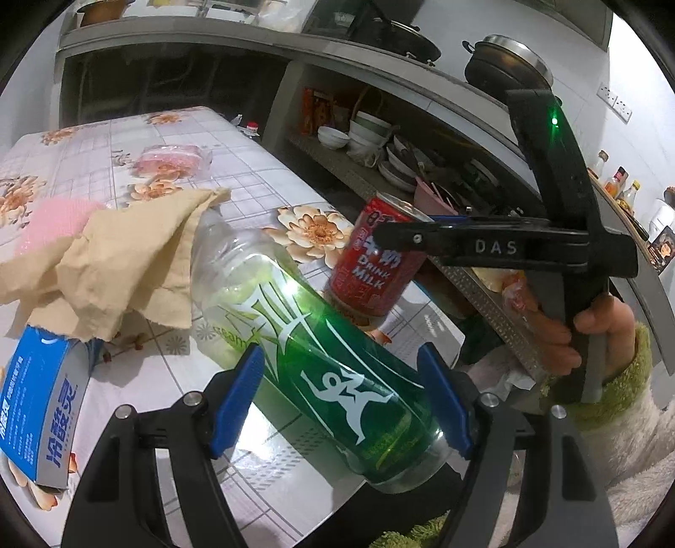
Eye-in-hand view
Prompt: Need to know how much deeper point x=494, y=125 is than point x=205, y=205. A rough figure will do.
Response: Looks like 231 millimeters.

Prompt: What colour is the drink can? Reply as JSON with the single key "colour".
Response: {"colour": "red"}

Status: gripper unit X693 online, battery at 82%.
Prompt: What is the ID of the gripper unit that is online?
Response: X693

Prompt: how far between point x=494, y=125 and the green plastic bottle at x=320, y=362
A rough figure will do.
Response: About 574 millimeters.

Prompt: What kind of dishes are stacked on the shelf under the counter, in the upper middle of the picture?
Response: Bowls

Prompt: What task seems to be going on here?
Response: Picking up a plastic bottle

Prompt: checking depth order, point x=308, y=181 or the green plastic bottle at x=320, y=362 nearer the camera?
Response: The green plastic bottle at x=320, y=362 is nearer.

